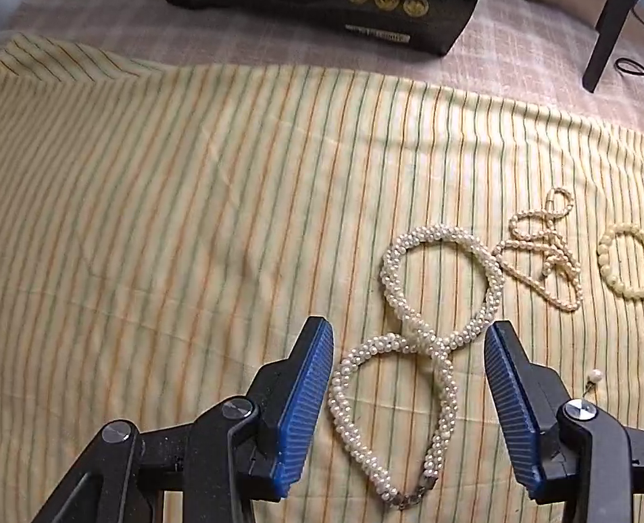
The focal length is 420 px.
How far into the scene is the spot at (257, 15), counting from the camera? (Unit: mm) Tell me briefly. Answer: About 269 millimeters.
distance from camera to the striped yellow cloth at pixel (135, 217)? (Unit: mm) Tell me briefly. Answer: Looks like 210 millimeters.
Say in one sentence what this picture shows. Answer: A gripper with blue-padded fingers is held over pearl-like beaded jewellery lying on a striped cloth.
In this image, is the spot at (191, 451) over 32 millimeters away from the camera? Answer: Yes
Distance, the striped yellow cloth at pixel (135, 217) to the spot at (430, 280)? (Unit: mm) Tell me briefly. Answer: Somewhere around 162 millimeters.
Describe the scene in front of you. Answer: A pale yellow cloth with thin coloured stripes is spread over a checked surface, and several strings of beads lie on its right side. The biggest is a thick white pearl-like necklace twisted into a figure eight, with a thinner tangled strand and part of a beaded loop near it. Two black gripper fingers with blue ridged pads reach in from the bottom, and dark objects sit along the top edge.
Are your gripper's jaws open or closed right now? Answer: Open
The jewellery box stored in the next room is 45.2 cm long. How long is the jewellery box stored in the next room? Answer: 45.2 cm
